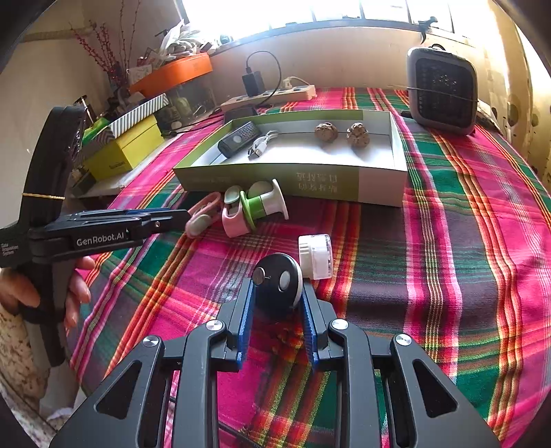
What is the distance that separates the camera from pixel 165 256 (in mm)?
183

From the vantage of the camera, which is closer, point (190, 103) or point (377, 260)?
point (377, 260)

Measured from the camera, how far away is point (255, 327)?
0.119m

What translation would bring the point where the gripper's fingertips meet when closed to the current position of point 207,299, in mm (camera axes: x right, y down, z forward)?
(-48, 12, 12)

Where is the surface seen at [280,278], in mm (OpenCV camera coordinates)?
(3, 24, 107)

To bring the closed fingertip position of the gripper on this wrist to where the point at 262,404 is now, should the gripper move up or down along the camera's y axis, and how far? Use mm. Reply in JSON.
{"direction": "down", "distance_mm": 57}

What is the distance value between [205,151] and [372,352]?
0.289m

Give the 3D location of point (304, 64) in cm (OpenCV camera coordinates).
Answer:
(9.0, -49.3, 48.0)

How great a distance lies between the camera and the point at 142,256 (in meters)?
0.192

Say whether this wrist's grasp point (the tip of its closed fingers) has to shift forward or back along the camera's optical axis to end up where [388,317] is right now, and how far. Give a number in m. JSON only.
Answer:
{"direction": "back", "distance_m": 0.028}

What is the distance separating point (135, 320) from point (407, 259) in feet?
0.710

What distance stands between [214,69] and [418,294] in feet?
2.619

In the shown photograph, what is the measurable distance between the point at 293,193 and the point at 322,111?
0.148m

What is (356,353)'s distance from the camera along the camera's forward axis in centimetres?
5.9

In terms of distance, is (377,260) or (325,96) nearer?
(377,260)

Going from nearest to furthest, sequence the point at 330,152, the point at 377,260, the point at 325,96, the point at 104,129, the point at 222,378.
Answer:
1. the point at 222,378
2. the point at 377,260
3. the point at 330,152
4. the point at 104,129
5. the point at 325,96

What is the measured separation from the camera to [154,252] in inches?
7.52

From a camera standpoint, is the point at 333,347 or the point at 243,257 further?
the point at 243,257

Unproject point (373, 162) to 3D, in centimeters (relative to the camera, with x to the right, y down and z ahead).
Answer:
(10.5, -7.2, 19.8)

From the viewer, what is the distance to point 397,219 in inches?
5.76

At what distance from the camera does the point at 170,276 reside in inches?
6.46

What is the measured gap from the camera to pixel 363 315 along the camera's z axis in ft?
0.354

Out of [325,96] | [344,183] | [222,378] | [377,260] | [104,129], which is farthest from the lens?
[325,96]

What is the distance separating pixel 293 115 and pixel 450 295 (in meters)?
0.278

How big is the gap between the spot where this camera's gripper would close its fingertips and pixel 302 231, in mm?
53

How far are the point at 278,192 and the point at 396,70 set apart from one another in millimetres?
588

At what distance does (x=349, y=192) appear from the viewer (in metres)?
0.162
